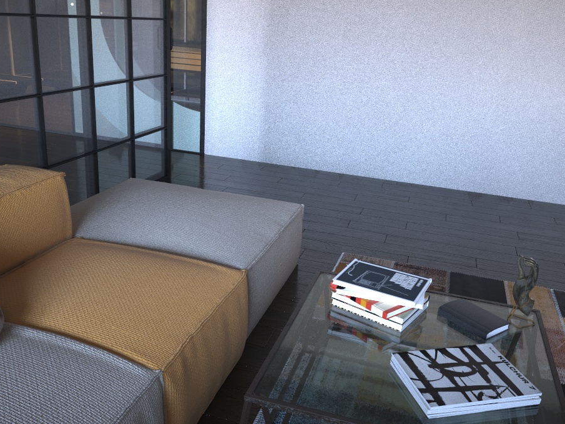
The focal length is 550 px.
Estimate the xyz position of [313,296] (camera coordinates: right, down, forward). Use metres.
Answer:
(0.10, 0.28, 1.82)

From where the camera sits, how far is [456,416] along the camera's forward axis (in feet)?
4.27

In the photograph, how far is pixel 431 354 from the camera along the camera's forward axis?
4.86ft

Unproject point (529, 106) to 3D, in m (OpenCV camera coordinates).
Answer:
(1.91, -0.82, 4.25)

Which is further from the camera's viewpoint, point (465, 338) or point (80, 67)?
point (80, 67)

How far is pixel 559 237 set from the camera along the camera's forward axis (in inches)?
145

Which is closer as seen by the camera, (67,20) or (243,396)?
(243,396)

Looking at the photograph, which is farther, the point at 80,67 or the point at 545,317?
the point at 80,67

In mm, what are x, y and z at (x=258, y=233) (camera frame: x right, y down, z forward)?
(-104, 93, 2441)

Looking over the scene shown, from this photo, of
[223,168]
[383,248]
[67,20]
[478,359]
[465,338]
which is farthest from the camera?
[223,168]

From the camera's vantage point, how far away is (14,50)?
2575 mm

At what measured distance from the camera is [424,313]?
176cm

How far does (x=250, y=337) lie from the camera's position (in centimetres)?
231

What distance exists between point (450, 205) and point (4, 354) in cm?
343

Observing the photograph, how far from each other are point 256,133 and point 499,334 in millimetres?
3595

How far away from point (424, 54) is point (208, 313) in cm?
332

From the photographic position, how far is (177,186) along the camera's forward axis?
2961 mm

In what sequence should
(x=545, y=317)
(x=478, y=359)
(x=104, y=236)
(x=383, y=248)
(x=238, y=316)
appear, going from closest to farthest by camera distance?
(x=478, y=359) < (x=238, y=316) < (x=104, y=236) < (x=545, y=317) < (x=383, y=248)

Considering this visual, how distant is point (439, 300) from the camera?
6.06ft

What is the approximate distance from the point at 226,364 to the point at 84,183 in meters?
1.79

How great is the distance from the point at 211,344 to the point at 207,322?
7cm

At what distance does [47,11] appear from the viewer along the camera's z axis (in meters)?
2.74

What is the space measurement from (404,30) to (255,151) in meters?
1.64
